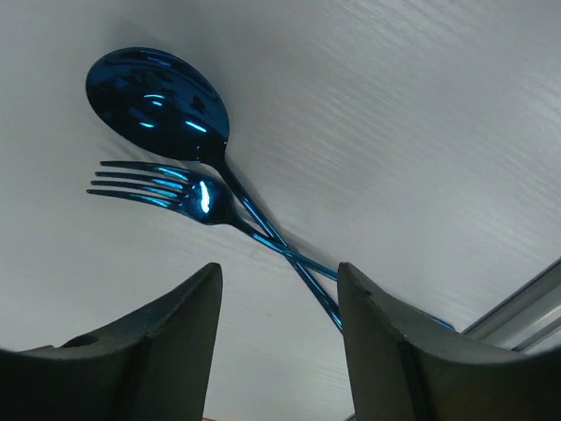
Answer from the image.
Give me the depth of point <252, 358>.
I'd estimate 0.238 m.
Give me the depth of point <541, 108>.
I'd estimate 0.143 m.
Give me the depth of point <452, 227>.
I'd estimate 0.176 m.
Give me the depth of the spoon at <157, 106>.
I'd estimate 0.125 m.
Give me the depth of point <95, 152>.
I'd estimate 0.155 m.
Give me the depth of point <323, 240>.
I'd estimate 0.181 m.
